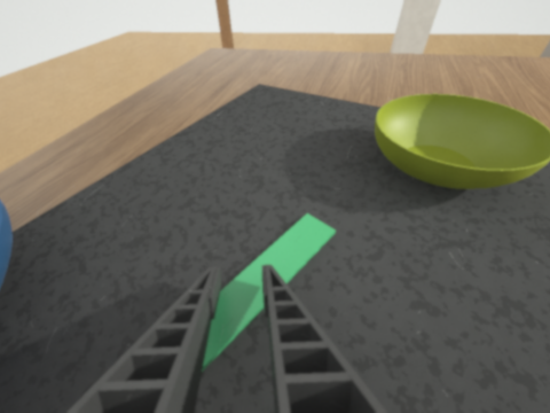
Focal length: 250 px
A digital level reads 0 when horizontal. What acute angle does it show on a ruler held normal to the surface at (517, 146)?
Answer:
35 degrees
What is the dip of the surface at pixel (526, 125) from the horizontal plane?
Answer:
82 degrees
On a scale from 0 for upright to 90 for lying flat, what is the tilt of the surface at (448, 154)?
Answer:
89 degrees
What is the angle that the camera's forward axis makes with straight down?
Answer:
45 degrees
